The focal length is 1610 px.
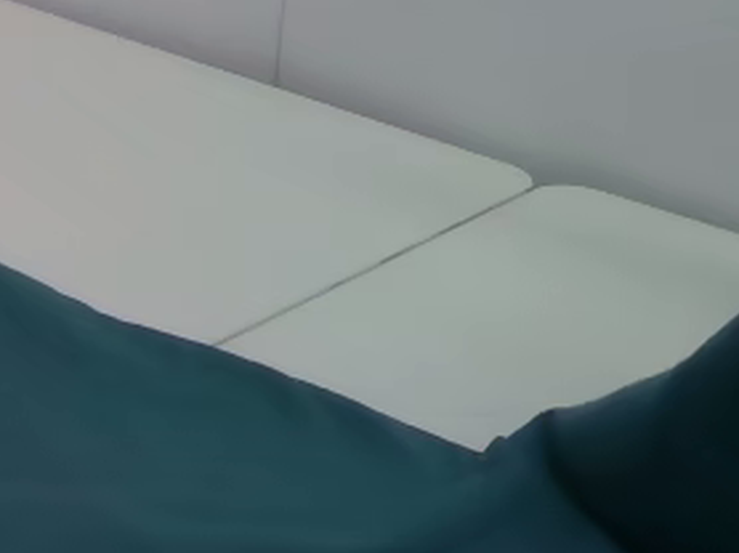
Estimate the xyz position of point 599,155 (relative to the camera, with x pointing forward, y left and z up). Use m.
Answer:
(0.890, -0.127, 0.067)

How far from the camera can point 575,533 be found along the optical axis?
508mm

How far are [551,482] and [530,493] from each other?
0.42 inches

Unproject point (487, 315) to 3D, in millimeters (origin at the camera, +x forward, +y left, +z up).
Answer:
(693, -51, -17)

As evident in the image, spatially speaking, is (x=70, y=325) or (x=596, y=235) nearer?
(x=70, y=325)

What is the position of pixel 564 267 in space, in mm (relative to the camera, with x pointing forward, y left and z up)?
(757, -92, 4)

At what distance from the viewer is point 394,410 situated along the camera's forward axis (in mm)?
599

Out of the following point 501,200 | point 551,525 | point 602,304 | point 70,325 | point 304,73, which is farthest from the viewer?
point 304,73

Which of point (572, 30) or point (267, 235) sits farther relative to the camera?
point (572, 30)

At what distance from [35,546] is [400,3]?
0.515 meters

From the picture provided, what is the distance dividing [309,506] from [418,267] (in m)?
0.235

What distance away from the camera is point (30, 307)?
0.620 meters

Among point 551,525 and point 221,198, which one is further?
point 221,198

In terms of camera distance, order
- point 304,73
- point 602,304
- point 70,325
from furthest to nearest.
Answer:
1. point 304,73
2. point 602,304
3. point 70,325

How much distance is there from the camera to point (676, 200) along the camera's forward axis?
87.5 centimetres

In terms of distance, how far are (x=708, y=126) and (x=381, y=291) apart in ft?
0.820

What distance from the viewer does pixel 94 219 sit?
73.4 cm

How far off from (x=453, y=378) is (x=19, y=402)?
0.165 metres

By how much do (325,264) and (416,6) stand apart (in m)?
0.251

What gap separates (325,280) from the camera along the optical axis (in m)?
0.705

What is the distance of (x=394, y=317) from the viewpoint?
2.220 feet

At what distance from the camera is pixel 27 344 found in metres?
0.597

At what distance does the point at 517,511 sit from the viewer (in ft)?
1.675
